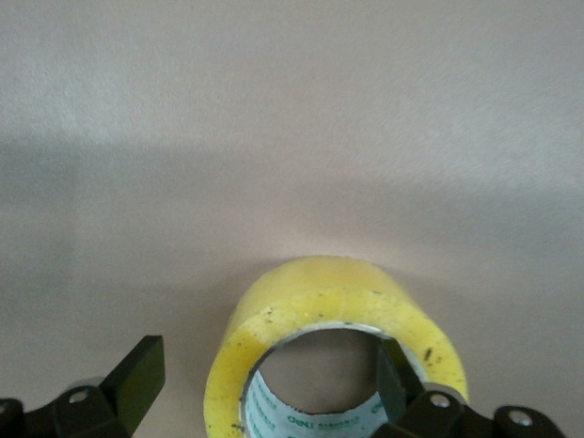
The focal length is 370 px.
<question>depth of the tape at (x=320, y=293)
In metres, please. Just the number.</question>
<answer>0.137</answer>
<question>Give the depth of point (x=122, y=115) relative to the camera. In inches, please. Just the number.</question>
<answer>6.9</answer>
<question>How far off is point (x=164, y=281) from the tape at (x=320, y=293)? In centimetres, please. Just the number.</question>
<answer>9.3</answer>
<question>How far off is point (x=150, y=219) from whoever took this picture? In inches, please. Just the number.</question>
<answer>7.2</answer>
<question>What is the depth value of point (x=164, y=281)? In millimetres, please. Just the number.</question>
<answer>189</answer>
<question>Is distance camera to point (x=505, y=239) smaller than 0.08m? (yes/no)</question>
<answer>no</answer>
